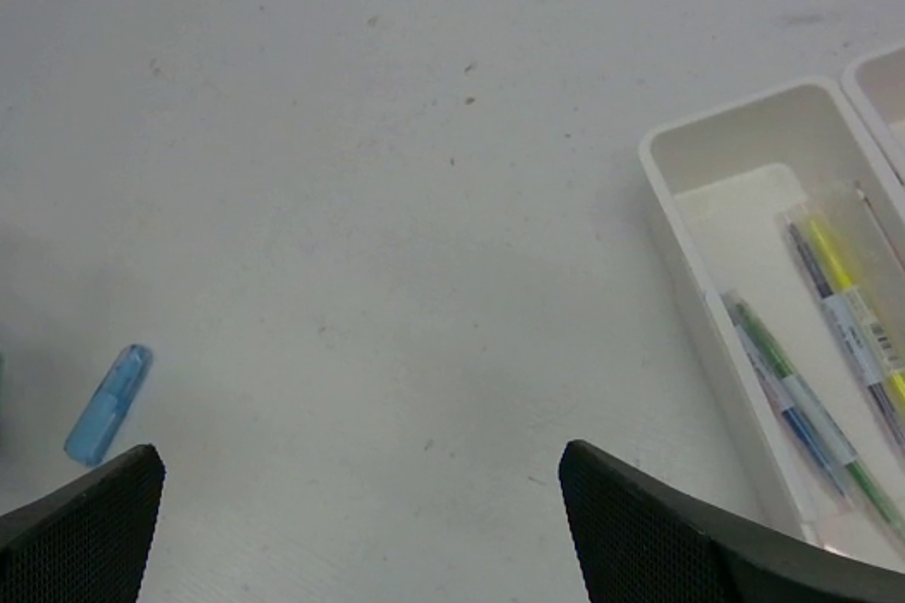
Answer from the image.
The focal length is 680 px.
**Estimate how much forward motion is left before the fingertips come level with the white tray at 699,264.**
Around 15.6 centimeters.

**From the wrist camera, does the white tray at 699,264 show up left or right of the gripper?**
Right.

